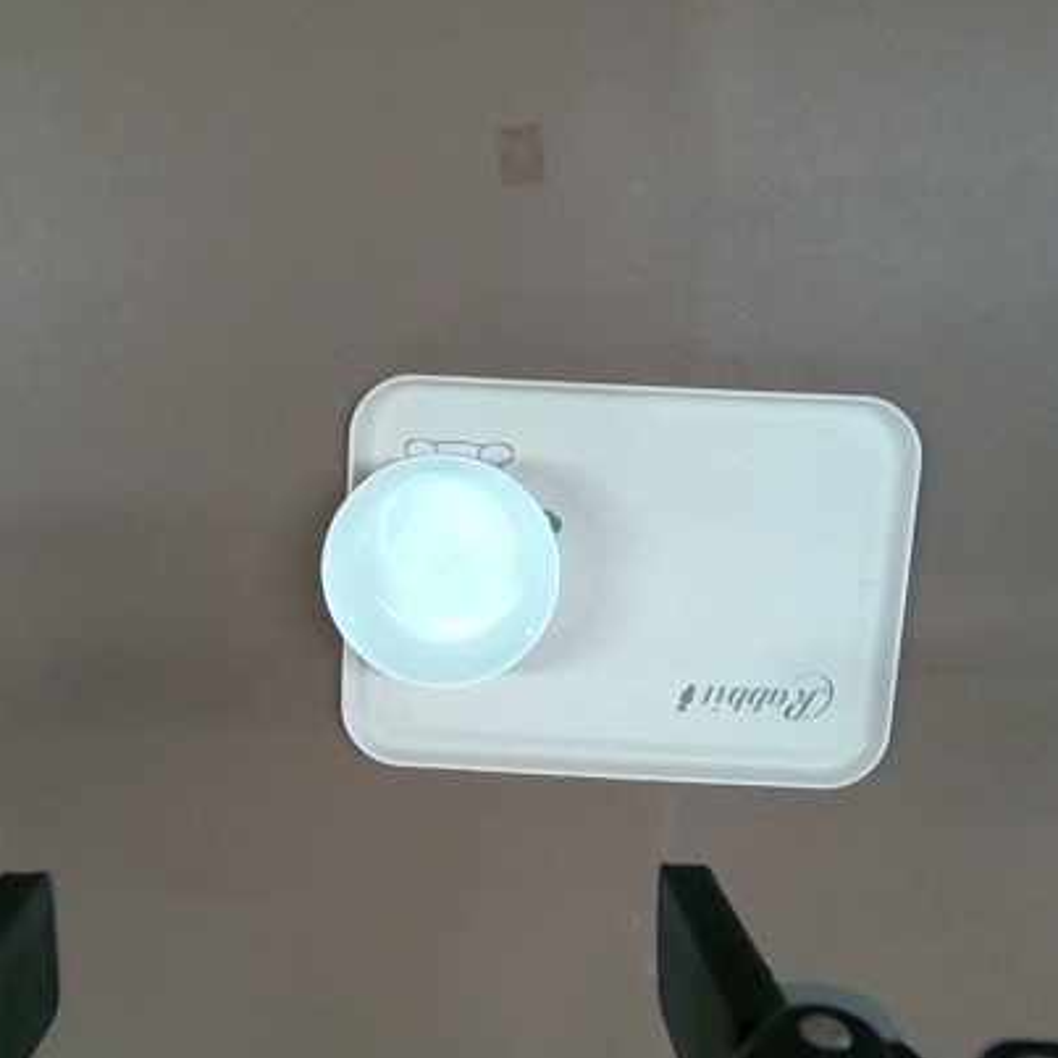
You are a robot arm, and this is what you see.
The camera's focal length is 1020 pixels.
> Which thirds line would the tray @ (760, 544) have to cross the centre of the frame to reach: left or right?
left
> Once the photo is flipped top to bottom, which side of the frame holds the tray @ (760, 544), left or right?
right
